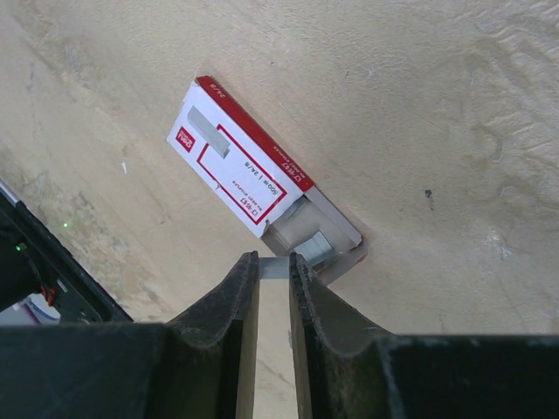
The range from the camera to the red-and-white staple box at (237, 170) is 17 centimeters.
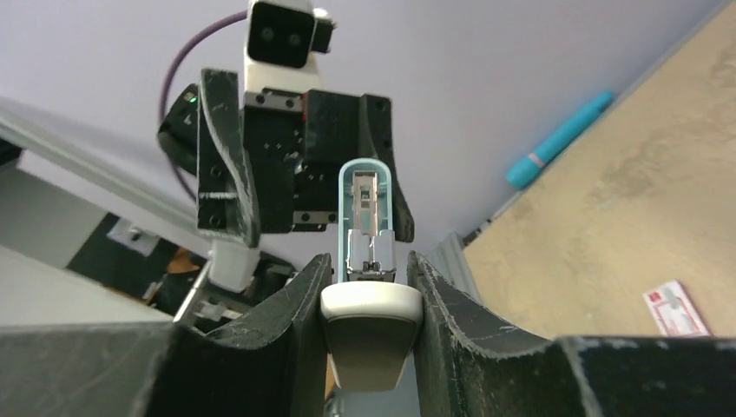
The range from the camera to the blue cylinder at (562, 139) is 70 centimeters.
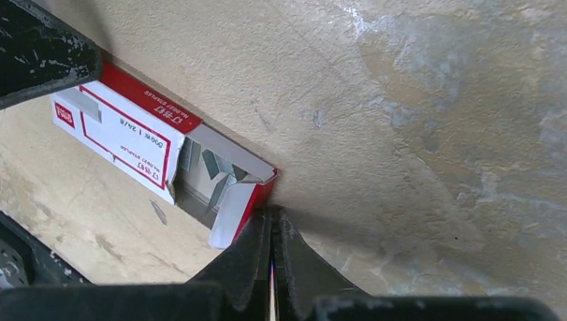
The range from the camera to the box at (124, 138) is 15 centimeters.
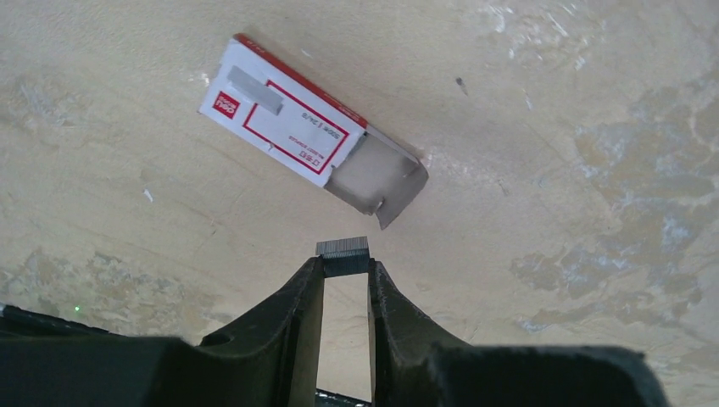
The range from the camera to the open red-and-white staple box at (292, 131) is 17 centimeters.
